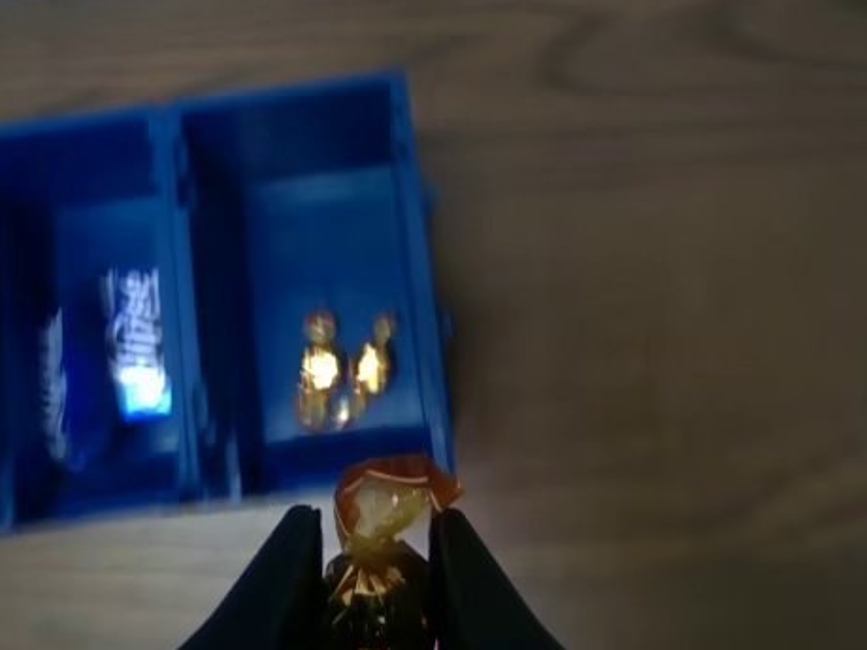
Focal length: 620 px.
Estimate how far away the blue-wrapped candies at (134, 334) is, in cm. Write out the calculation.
Actual span ≈ 7.2 cm
Edge pixels: (127, 270), (144, 414)
Span in the image = √((144 - 127)² + (414 - 270)²) = 145 px
Depth = focal length × actual span / span in the image = 620 × 7.2 / 145 = 30.8 cm
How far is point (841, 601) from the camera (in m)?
0.286
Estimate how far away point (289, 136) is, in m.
0.271
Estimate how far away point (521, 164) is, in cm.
32.2
